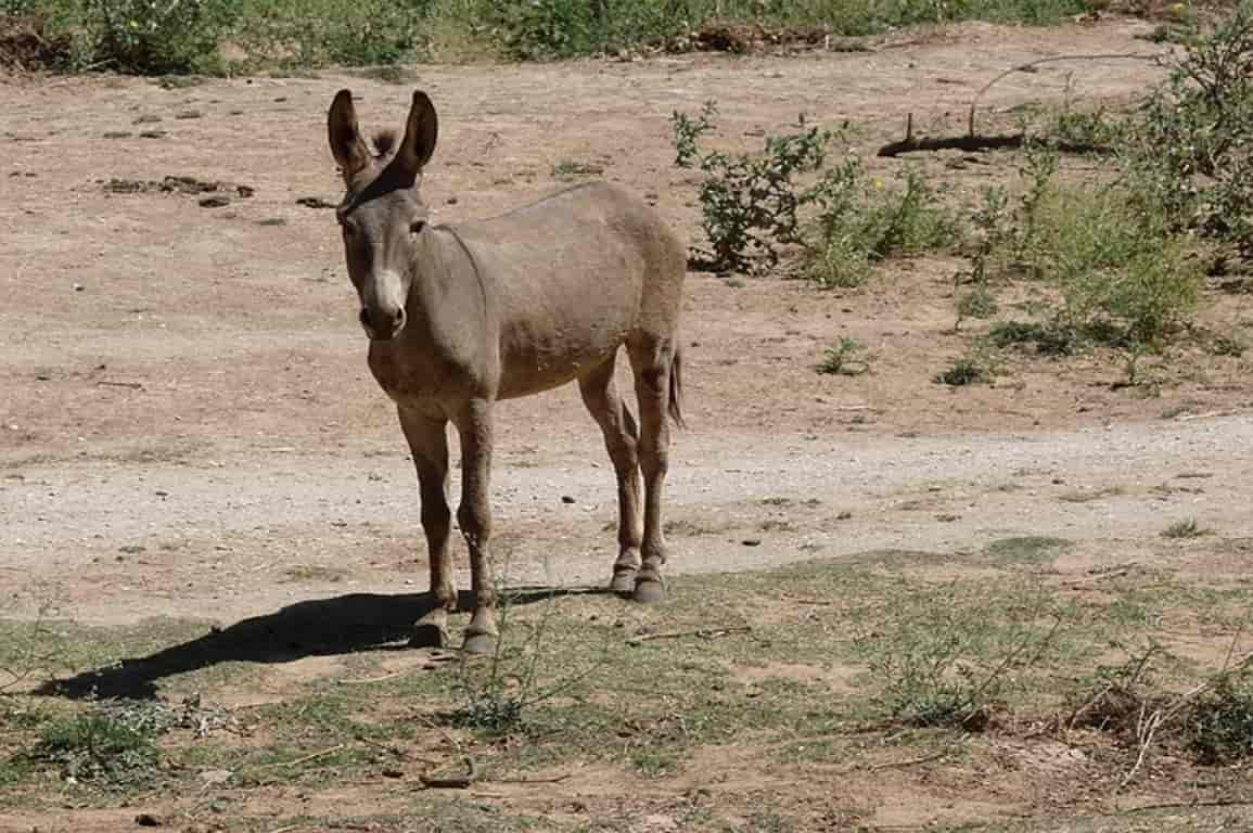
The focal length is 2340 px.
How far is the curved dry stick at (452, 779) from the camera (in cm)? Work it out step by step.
Edges: (420, 786), (476, 764)
Real span: about 18.0 cm
Span in the image = sqrt((476 - 420)^2 + (786 - 764)^2) = 60 px
Distance = focal length * real span / span in the image = 2340 * 18.0 / 60 = 702.0 cm
